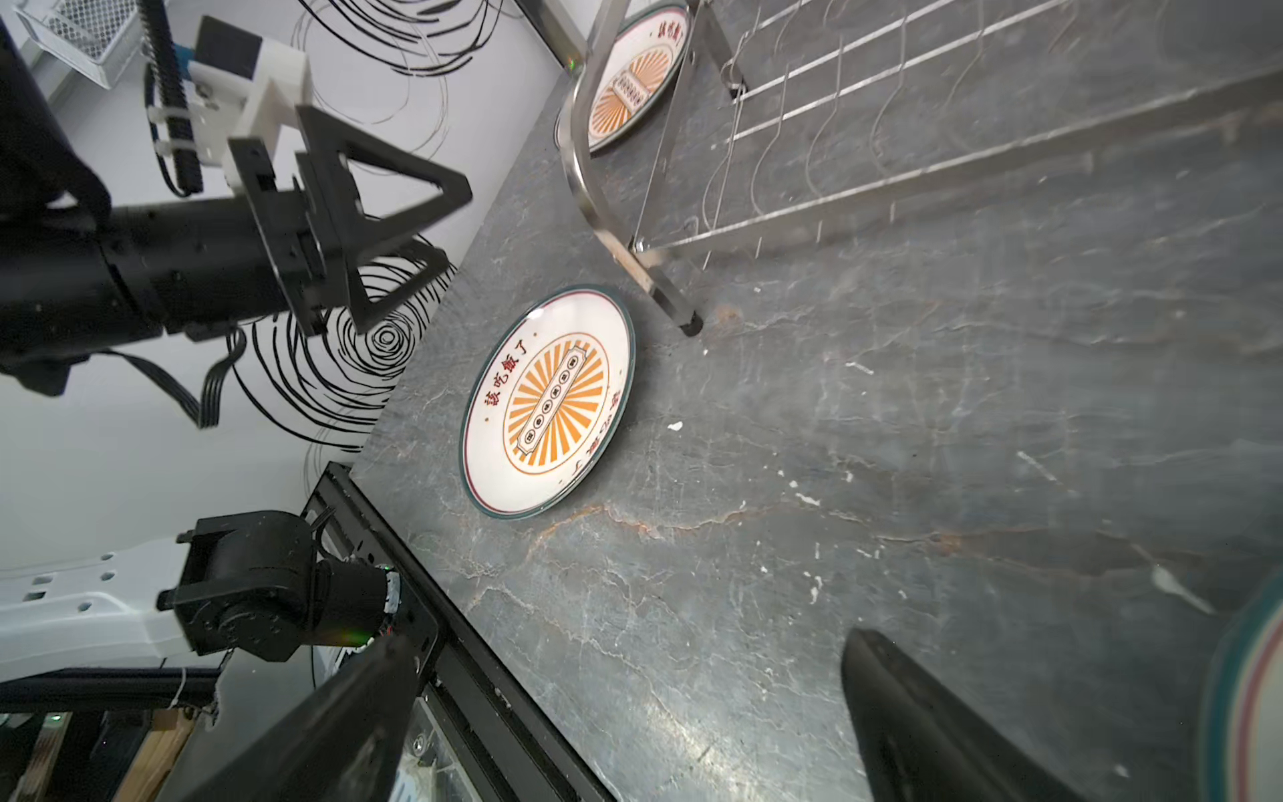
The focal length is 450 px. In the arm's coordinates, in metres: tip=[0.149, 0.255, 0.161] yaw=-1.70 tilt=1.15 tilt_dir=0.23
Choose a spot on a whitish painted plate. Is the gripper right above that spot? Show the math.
Whitish painted plate: at (550, 391)
Spot straight below the gripper: (838, 672)
Gap right in the picture: about -0.195 m
Gap up in the picture: about 0.211 m
Picture right, in the arm's axes = (cos(yaw), sin(yaw)) = (cos(-1.70), sin(-1.70)) = (-0.129, -0.992)
Picture up, in the arm's axes = (-sin(yaw), cos(yaw)) = (0.992, -0.129)
Move = gap right * picture right + gap up * picture up = -0.195 * (-0.129, -0.992) + 0.211 * (0.992, -0.129) = (0.234, 0.166) m
Goal = tip + move = (0.149, 0.255) + (0.234, 0.166) = (0.383, 0.421) m
Distance to move = sqrt(0.234^2 + 0.166^2) = 0.287 m
Lined up (within 0.02 m)? 0.287 >= 0.02, so no
